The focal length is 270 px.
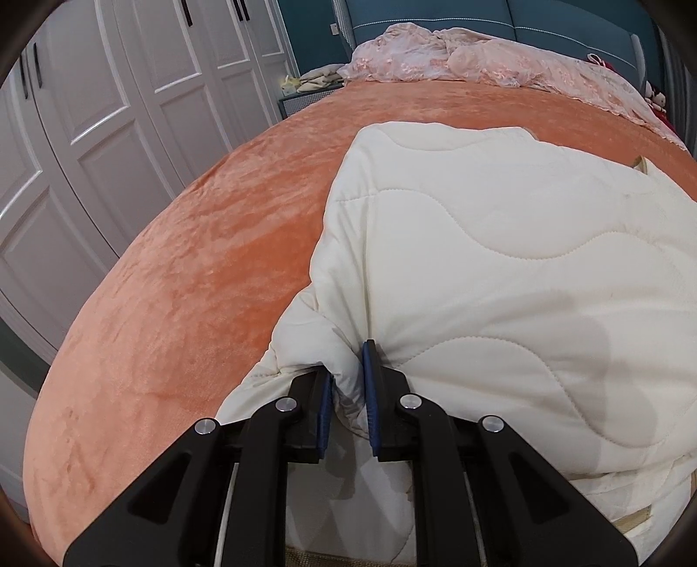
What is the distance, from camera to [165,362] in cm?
13.0

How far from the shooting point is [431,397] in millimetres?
90

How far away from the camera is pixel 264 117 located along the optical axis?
1271 mm

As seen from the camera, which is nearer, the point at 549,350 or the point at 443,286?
the point at 549,350

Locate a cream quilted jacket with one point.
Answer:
(500,261)

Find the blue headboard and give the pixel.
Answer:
(479, 17)

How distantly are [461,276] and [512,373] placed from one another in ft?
0.157

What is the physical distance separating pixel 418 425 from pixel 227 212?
0.253m

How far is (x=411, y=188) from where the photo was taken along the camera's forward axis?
143 mm

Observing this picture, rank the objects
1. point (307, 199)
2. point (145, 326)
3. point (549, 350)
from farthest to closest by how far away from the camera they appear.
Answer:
point (307, 199)
point (145, 326)
point (549, 350)

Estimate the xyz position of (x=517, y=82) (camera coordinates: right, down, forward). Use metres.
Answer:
(0.617, -0.734, 0.629)

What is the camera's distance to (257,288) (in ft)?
0.525

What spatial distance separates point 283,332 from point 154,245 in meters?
0.237

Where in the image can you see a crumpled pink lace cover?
(458,57)

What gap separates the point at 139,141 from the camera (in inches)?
25.22

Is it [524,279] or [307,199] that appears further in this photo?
[307,199]

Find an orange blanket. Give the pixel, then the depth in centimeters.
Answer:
(183, 279), 18.2 centimeters

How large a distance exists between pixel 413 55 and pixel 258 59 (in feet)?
3.005

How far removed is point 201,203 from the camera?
0.910ft

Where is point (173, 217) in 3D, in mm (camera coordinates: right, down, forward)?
(-221, -82, 277)

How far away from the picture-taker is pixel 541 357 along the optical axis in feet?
0.275
